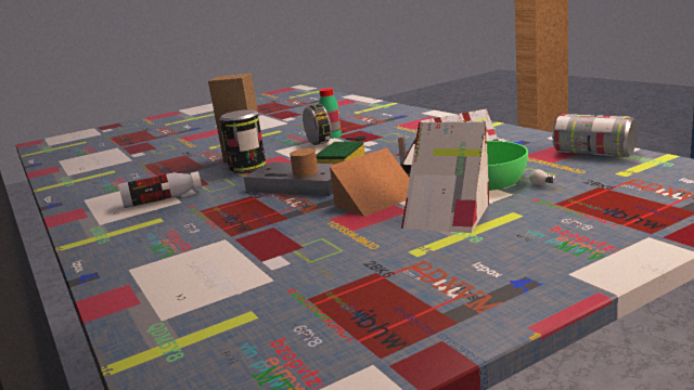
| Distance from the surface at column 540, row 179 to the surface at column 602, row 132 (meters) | 0.17 metres |
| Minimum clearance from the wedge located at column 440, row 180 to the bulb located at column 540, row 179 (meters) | 0.09 metres |
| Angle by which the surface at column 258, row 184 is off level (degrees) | 90° |
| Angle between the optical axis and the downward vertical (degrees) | 71° |
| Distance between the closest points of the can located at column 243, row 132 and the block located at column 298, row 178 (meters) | 0.05 metres |
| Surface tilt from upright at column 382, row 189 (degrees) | 50° |
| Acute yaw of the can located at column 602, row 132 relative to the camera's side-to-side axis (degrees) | 39° |
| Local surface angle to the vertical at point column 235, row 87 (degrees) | 0° |
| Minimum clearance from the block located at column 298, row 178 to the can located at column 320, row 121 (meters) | 0.17 metres |
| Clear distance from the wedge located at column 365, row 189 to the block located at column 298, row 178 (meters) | 0.04 metres |
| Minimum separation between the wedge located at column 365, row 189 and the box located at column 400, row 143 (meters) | 0.09 metres |
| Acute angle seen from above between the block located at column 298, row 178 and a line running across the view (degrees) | 27° |
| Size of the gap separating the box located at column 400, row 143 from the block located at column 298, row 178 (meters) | 0.09 metres |
